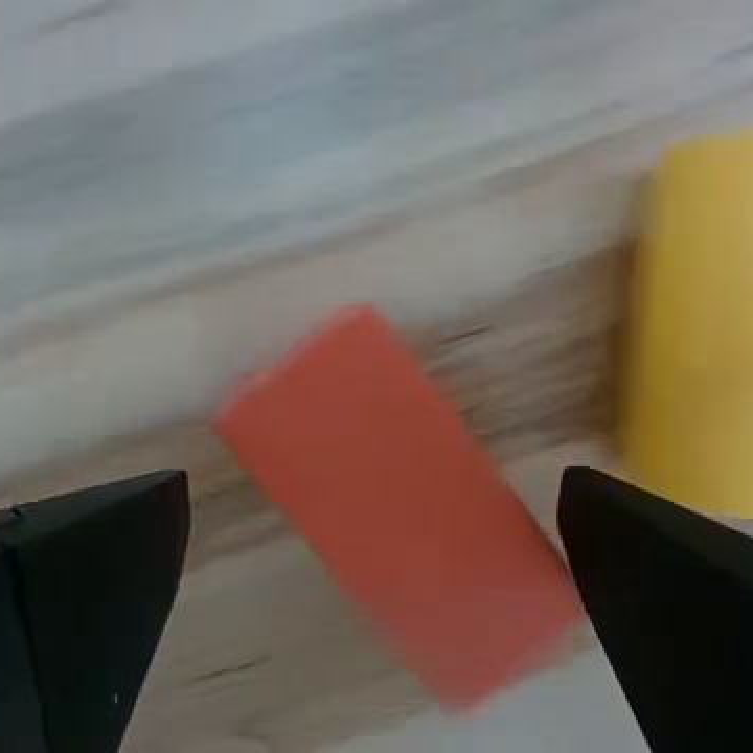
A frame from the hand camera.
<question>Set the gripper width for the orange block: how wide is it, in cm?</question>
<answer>3</answer>
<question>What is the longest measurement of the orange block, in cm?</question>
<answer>7</answer>
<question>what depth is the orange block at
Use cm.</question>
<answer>11</answer>
